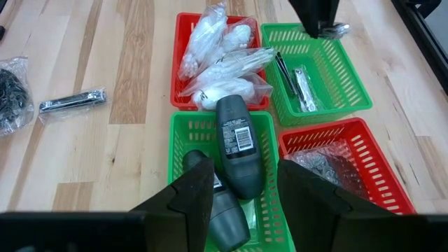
<question>Would the centre of the photo get closer to the green basket near (319, 53) if the green basket near (319, 53) were nudged slightly leftward?</question>
<answer>yes</answer>
<question>Measured horizontally, which side edge of the photo is a longer distance from the green basket near (319, 53): right or left?</question>
<answer>left</answer>
